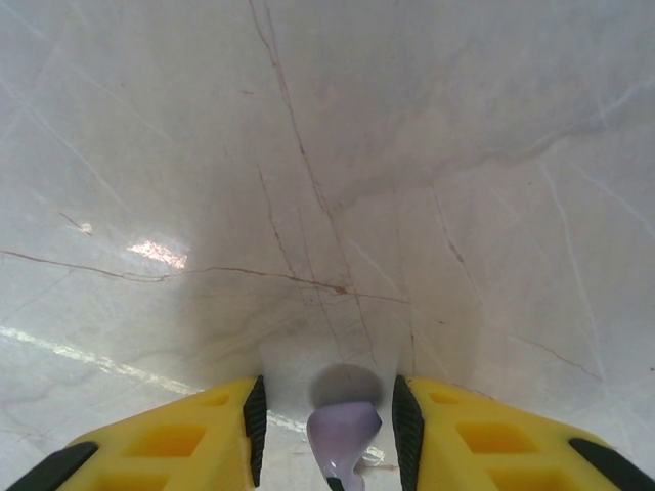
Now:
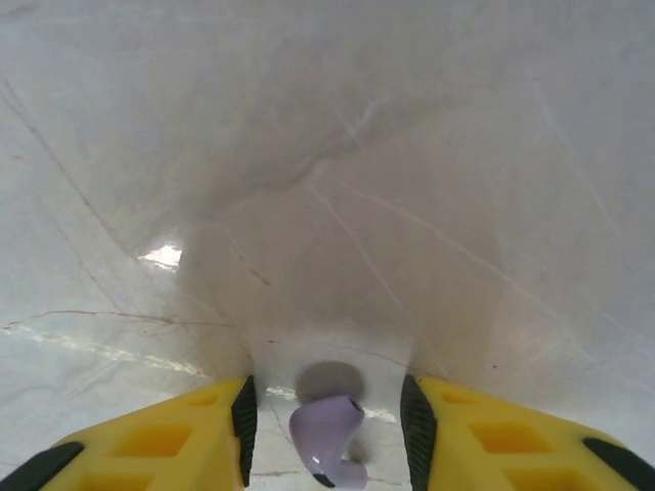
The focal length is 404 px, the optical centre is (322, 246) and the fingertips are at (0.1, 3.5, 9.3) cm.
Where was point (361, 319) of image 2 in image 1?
[540, 307]
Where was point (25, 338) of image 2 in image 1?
[173, 294]
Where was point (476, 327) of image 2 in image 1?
[648, 327]
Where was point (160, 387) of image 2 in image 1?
[304, 362]
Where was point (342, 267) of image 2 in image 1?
[541, 251]
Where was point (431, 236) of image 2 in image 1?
[638, 229]
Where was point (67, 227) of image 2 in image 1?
[270, 175]
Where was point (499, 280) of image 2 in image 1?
out of view
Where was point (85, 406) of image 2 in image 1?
[212, 377]
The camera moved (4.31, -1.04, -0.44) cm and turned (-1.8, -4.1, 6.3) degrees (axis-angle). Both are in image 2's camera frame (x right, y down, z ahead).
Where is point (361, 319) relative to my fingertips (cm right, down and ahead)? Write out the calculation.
In image 1: (540, 307)
Lens distortion: small
With the camera's turn undone = (540, 307) rotated by (1.8, 4.1, -6.3) degrees = (583, 270)
Disparity in x = 583 - 361 = 222 px
Pixels from centre = 583 - 322 = 261 px
Depth = (focal length × move right - pixels from centre × move ahead) / disparity = (404 × 4.31 - 261 × (-0.44)) / 222 = (1741.24 - (-114.84)) / 222 = 1856.08 / 222 = 8.4 cm
Right of the camera = (x - centre x) × depth / focal length = (361 - 322) × 8.4 / 404 = 0.8 cm
Down from the camera = (y - centre y) × depth / focal length = (319 - 246) × 8.4 / 404 = 1.5 cm
Offset = (right, down, depth) - fingertips = (0.8, 1.5, 8.4) - (0.1, 3.5, 9.3) = (0.7, -2.0, -0.9) cm
Between the fingers? no
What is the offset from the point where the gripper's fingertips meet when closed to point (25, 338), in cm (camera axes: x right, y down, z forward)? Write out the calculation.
In image 1: (173, 294)
Lens distortion: small
With the camera's turn undone = (173, 294) rotated by (1.8, 4.1, -6.3) degrees = (211, 294)
Disparity in x = 211 - 25 = 186 px
Pixels from centre = 211 - 322 = -111 px
Depth = (focal length × move right - pixels from centre × move ahead) / disparity = (404 × 4.31 - (-111) × (-0.44)) / 186 = (1741.24 - 48.84) / 186 = 1692.4 / 186 = 9.1 cm
Right of the camera = (x - centre x) × depth / focal length = (25 - 322) × 9.1 / 404 = -6.7 cm
Down from the camera = (y - centre y) × depth / focal length = (338 - 246) × 9.1 / 404 = 2.1 cm
Offset = (right, down, depth) - fingertips = (-6.7, 2.1, 9.1) - (0.1, 3.5, 9.3) = (-6.8, -1.4, -0.2) cm
Between the fingers? no
